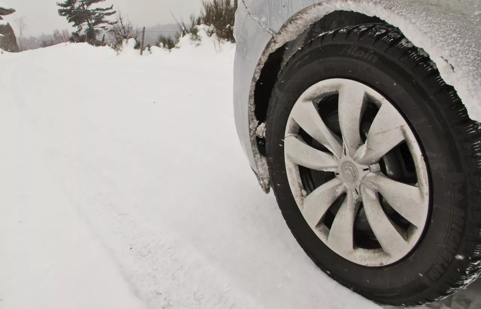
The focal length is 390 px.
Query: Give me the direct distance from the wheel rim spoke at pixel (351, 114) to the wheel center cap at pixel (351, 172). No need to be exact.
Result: Roughly 13cm in a straight line.
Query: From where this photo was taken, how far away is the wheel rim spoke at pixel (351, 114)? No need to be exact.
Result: About 88cm from the camera.
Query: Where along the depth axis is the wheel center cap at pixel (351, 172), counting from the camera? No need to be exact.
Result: Maybe 90cm.
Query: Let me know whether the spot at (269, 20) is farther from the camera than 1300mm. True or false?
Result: False
